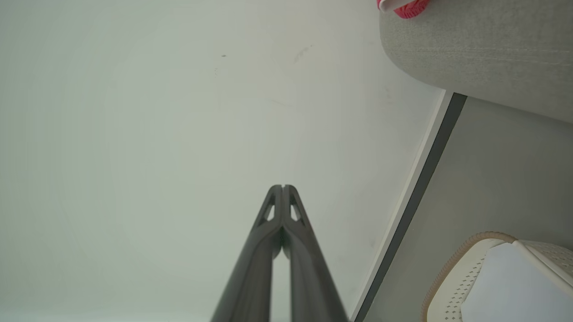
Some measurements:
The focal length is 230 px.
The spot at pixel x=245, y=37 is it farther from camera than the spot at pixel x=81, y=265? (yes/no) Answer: no
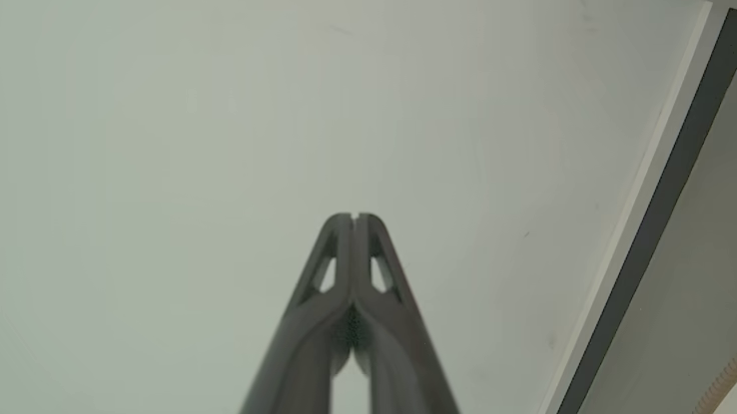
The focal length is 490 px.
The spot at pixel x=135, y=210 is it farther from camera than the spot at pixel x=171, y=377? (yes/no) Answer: no
